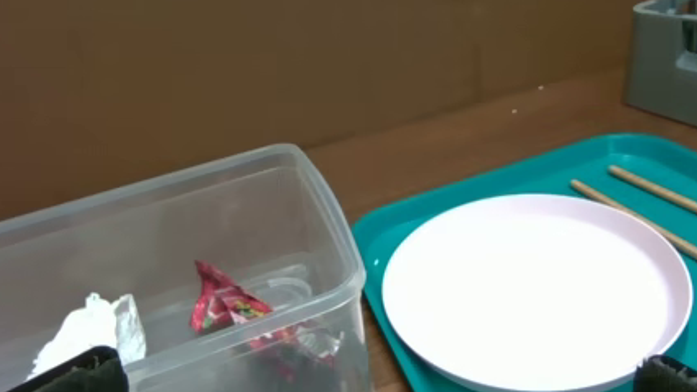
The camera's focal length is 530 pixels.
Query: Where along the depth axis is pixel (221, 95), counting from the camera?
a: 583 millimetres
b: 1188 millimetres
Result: a
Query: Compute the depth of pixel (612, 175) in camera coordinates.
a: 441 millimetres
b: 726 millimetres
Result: a
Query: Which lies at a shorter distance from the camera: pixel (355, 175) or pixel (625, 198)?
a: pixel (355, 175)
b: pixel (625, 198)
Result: b
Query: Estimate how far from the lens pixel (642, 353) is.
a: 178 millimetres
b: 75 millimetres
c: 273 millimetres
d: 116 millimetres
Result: c
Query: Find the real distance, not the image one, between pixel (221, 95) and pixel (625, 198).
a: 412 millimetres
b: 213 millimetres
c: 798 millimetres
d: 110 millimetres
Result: a
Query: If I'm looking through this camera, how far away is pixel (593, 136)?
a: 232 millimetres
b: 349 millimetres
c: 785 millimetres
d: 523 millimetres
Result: d
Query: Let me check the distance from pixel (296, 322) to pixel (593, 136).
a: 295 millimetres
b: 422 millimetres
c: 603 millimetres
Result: b
